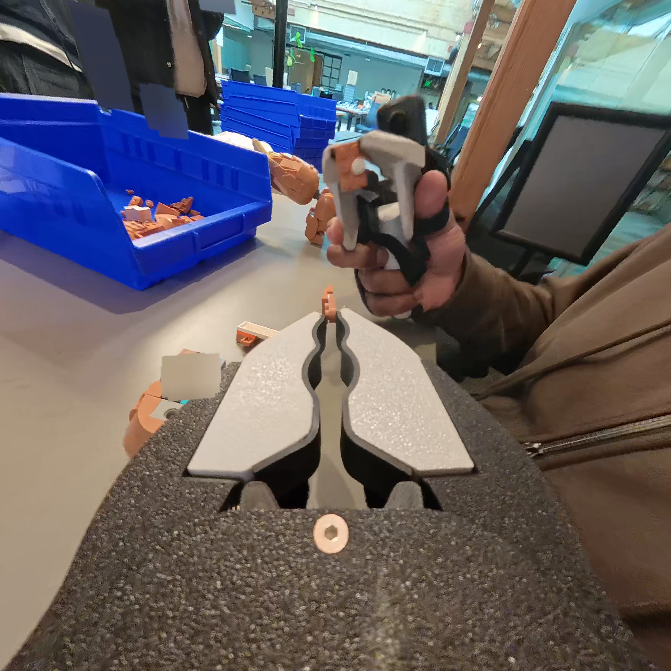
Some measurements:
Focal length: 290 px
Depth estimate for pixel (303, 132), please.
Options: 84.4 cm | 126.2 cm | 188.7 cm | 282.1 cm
84.4 cm
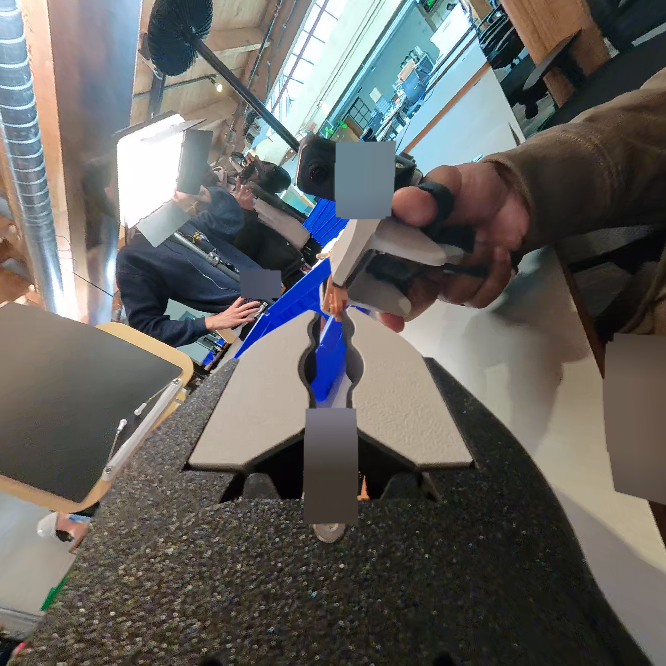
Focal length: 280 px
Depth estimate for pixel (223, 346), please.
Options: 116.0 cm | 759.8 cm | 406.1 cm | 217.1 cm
406.1 cm
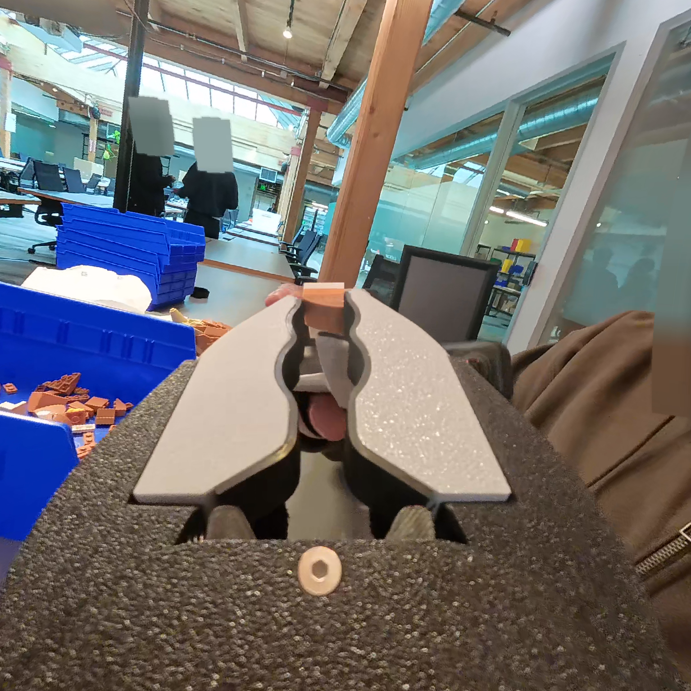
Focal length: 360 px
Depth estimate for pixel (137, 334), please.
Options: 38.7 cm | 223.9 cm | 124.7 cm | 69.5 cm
38.7 cm
